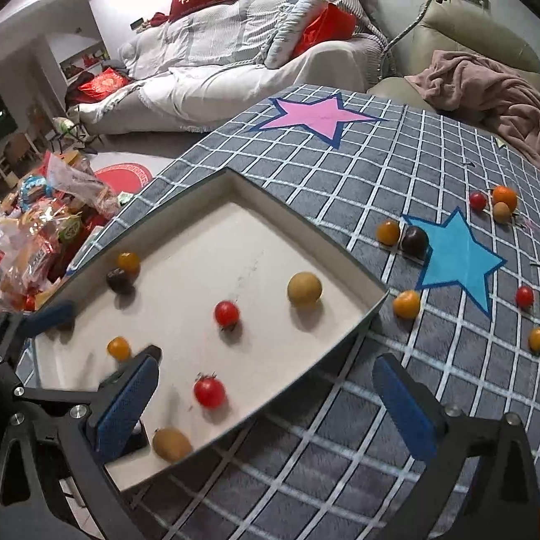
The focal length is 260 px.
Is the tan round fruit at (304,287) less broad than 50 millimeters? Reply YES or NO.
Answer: YES
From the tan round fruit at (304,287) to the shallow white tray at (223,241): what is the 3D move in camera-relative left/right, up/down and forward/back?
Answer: 67 millimeters left, 43 millimeters up, 61 millimeters forward
